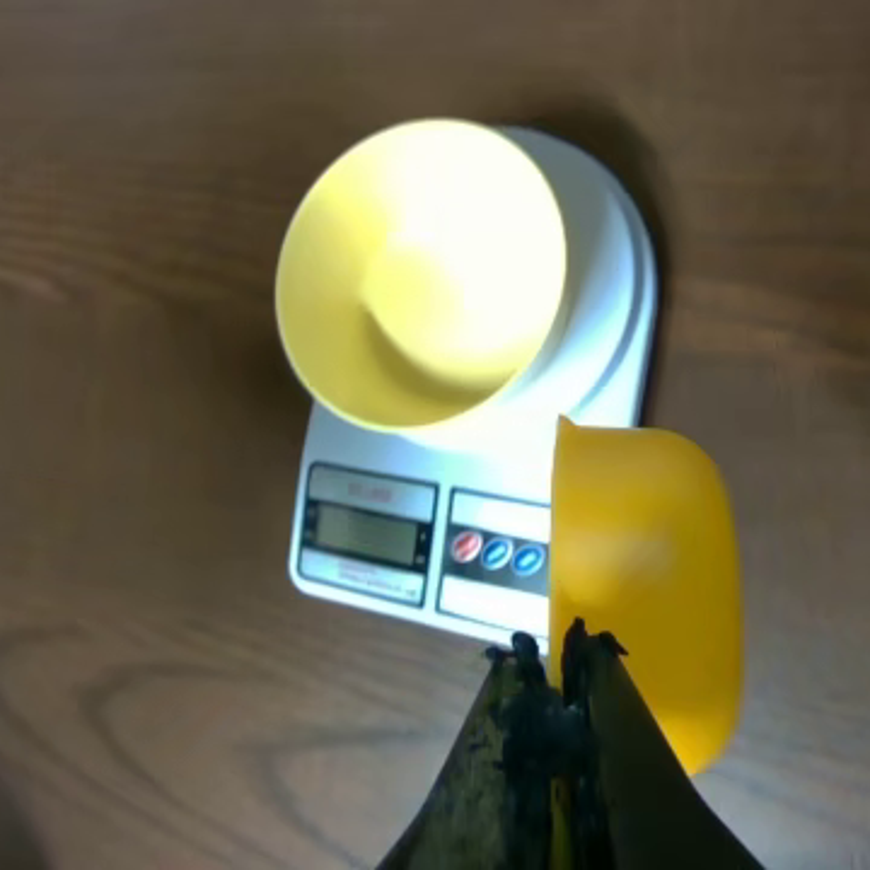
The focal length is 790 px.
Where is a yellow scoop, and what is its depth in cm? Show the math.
Pixel: (646, 557)
Endpoints: (552, 596), (738, 596)
Apparent size = 738 − 552 = 186 px
Actual size ≈ 2.9 cm
Distance from the camera = focal length × actual size ÷ apparent size = 790 × 2.9 ÷ 186 = 12.3 cm
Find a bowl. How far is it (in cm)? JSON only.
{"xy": [426, 250], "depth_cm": 33.9}
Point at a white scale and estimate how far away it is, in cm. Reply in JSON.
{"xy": [421, 547], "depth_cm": 34.6}
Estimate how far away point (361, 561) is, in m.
0.356
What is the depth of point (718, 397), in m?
0.331
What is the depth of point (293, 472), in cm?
39.3
